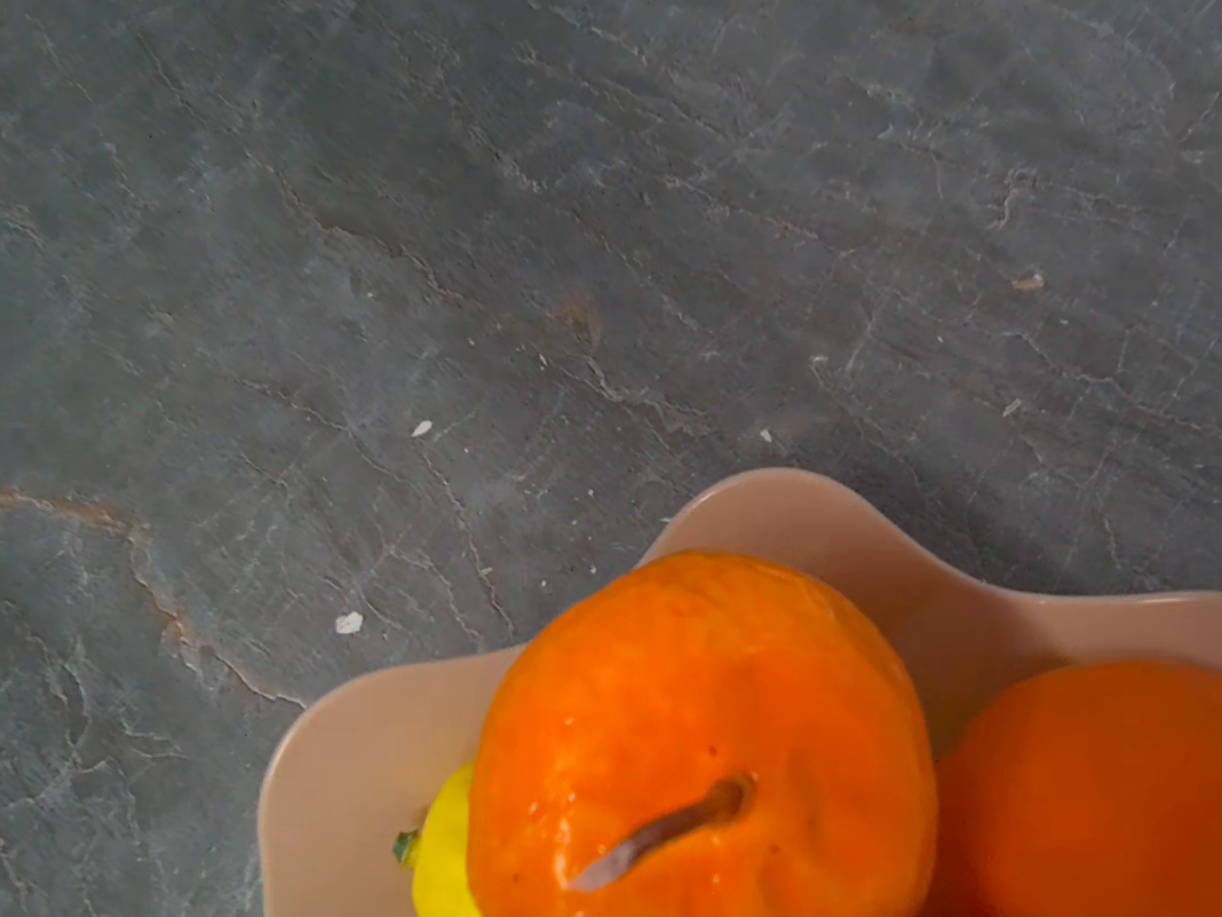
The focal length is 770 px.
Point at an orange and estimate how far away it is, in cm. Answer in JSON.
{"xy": [701, 789], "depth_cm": 8.3}
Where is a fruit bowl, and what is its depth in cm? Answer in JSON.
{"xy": [373, 746], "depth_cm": 15.2}
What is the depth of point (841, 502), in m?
0.153
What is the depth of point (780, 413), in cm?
22.9
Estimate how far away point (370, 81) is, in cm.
29.1
